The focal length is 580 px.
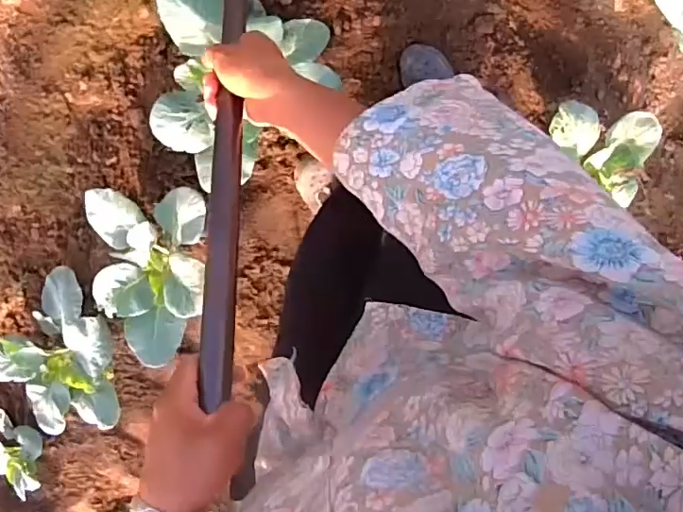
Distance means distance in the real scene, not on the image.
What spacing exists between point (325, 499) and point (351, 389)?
0.548ft

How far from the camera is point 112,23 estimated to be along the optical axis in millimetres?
1122

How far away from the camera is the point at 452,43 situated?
114.4 centimetres

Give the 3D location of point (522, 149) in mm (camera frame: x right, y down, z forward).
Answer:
(107, -58, 321)

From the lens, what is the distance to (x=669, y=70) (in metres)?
1.07

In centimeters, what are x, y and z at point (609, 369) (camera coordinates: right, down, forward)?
(11.3, 4.8, 22.1)

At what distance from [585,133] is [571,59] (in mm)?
208

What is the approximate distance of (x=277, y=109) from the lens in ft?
1.48

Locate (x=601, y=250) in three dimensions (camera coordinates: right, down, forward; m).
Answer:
(0.125, 0.000, 0.257)

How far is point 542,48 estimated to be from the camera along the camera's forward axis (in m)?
1.12

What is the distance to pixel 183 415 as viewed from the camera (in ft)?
1.17

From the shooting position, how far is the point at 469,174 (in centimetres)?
32.7

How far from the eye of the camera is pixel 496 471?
0.22 meters

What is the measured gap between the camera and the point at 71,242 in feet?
4.25

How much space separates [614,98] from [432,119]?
0.95m
